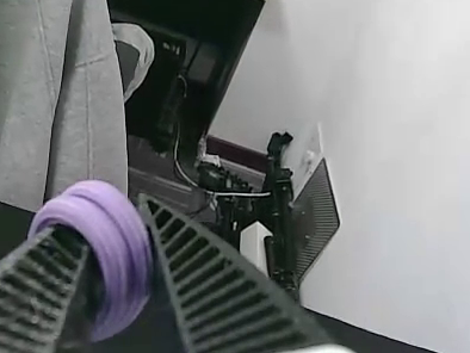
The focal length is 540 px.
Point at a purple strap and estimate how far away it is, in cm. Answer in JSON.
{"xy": [92, 206], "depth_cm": 11.7}
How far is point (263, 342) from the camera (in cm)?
8.5
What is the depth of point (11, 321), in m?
0.090
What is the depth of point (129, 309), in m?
0.116
